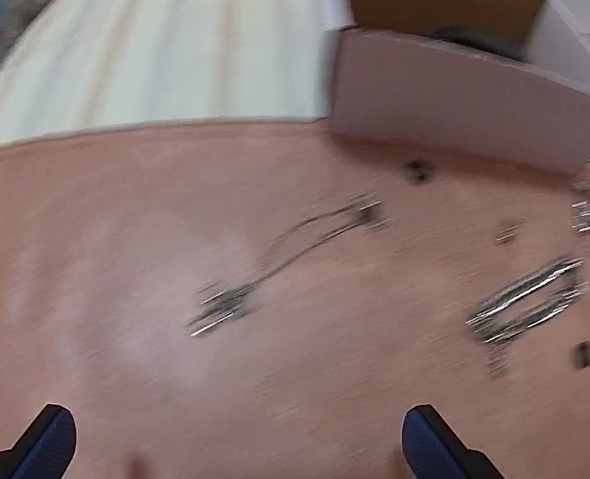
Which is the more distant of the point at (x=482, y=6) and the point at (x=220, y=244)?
point at (x=482, y=6)
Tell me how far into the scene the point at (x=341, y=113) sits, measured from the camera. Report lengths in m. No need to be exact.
0.19
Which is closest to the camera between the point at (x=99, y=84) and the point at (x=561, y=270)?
point at (x=561, y=270)
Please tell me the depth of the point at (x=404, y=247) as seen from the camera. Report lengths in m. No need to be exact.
0.19
